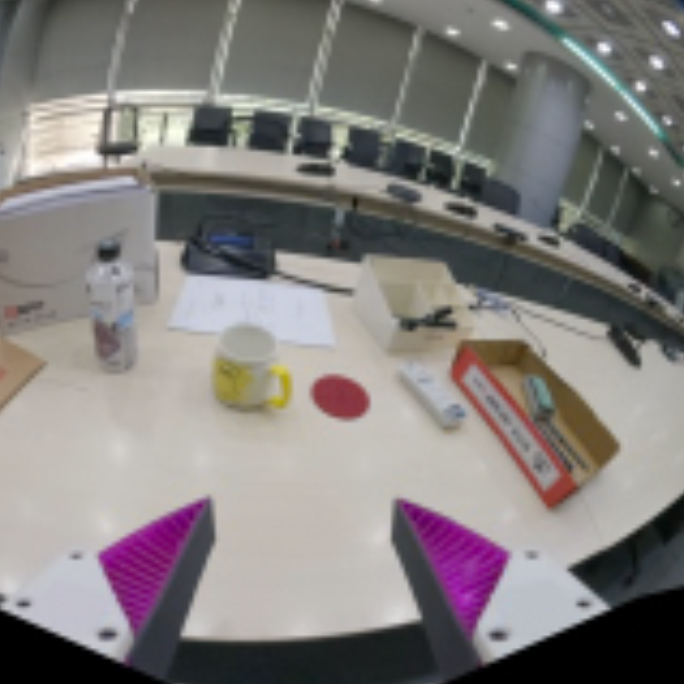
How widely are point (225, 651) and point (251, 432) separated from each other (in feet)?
2.886

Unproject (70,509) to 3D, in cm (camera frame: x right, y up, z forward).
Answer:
(-28.8, -17.8, 29.4)

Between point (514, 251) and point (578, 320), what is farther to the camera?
point (514, 251)

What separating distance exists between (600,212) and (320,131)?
22.168 ft

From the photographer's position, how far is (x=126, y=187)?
493 mm

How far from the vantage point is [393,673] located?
828 millimetres

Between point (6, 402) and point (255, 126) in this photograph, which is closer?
point (6, 402)

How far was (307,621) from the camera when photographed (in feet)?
0.939

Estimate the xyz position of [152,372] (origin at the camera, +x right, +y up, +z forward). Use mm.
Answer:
(-275, -42, 499)

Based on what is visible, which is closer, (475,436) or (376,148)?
(475,436)

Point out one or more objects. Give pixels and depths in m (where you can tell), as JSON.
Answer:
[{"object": "clear water bottle", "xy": [114, 307]}, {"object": "red-edged open box", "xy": [535, 415]}, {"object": "red round coaster", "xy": [342, 397], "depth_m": 0.566}, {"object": "pale table", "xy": [277, 479], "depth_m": 0.417}, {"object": "yellow mug", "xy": [251, 376], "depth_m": 0.457}, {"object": "white box", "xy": [62, 247], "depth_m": 0.455}]

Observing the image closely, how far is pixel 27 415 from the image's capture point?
0.361 m

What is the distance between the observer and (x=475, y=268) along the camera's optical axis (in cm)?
295.1

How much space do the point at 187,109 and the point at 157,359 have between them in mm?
4970

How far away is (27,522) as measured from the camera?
25.6cm

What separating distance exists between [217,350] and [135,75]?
204.37 inches

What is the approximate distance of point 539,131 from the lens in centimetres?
351.1

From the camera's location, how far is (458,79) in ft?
15.181
